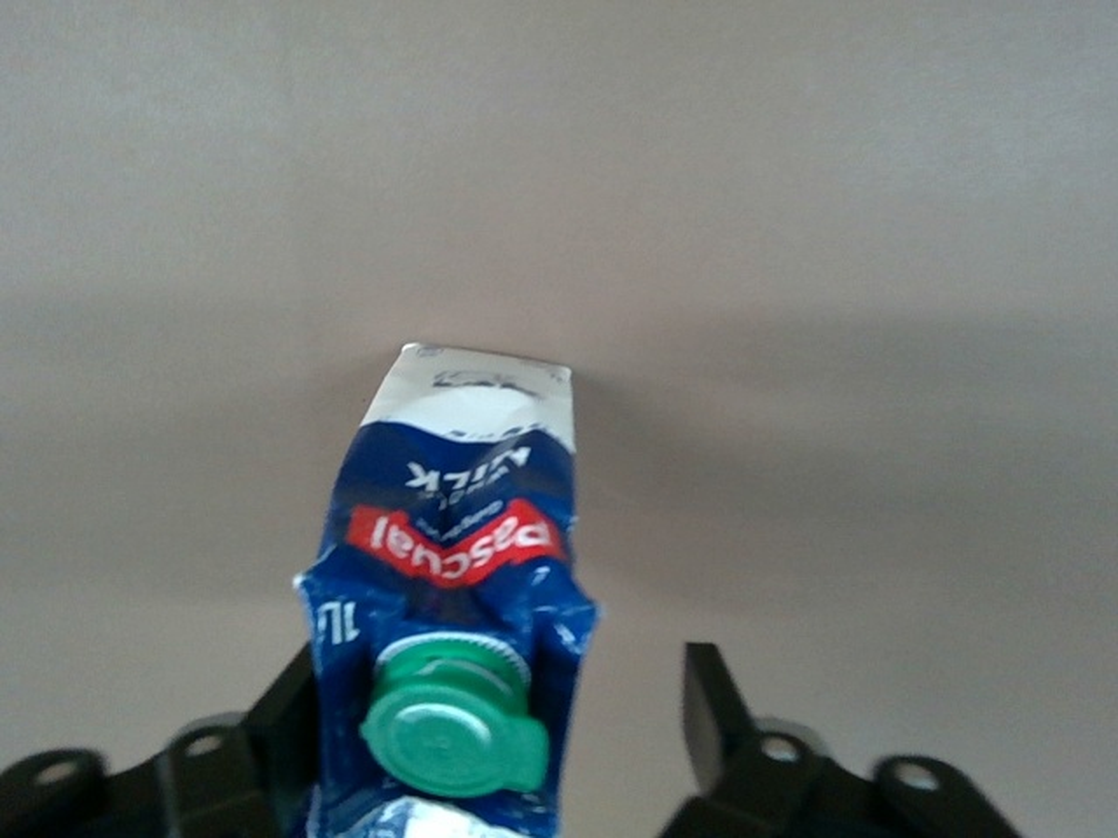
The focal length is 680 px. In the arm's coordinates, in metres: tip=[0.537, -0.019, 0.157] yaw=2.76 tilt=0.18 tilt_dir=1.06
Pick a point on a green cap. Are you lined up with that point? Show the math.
Green cap: at (448, 725)
Where the gripper would land: (519, 667)
Offset right in the picture ~ -0.010 m
Offset up in the picture ~ 0.017 m, after correcting for the viewing angle (in raw pixels, the point is below the landing spot)
Picture right, in the arm's axes = (cos(yaw), sin(yaw)) = (cos(2.76), sin(2.76)) = (-0.928, 0.372)
Picture up, in the arm's axes = (-sin(yaw), cos(yaw)) = (-0.372, -0.928)
Move = offset right * picture right + offset up * picture up = -0.010 * (-0.928, 0.372) + 0.017 * (-0.372, -0.928) = (0.003, -0.019) m
Goal = tip + move = (0.537, -0.019) + (0.003, -0.019) = (0.540, -0.038) m
Distance to move = sqrt(0.003**2 + (-0.019)**2) = 0.019 m
Lined up (within 0.02 m)? 0.019 < 0.02, so yes
